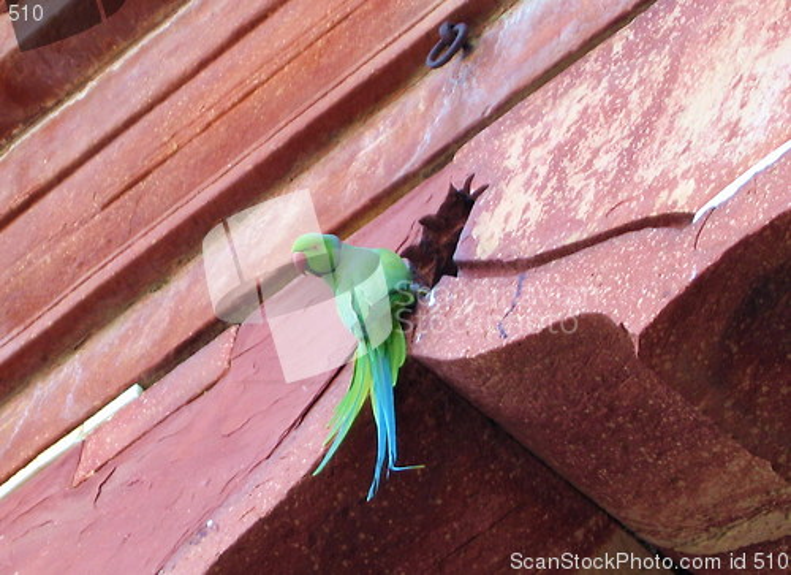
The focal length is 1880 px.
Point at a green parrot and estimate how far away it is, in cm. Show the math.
Position in the image: (374, 331)
Edges: (351, 246), (374, 493)
Size in the image = sqrt((374 - 351)^2 + (493 - 246)^2) = 248 px
Real size: about 34.0 cm
Depth = focal length * real size / size in the image = 1880 * 34.0 / 248 = 257.7 cm
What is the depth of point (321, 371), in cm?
268.1
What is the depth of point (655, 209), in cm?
233.6
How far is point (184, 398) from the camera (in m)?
2.892
